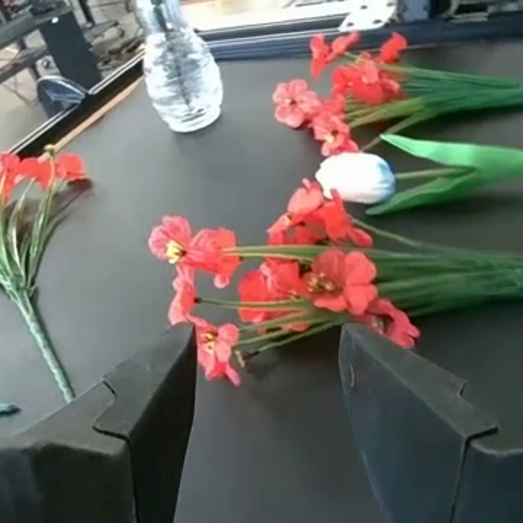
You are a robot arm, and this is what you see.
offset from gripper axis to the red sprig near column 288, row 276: right: 2 centimetres, down: 3 centimetres
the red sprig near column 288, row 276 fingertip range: 13 centimetres
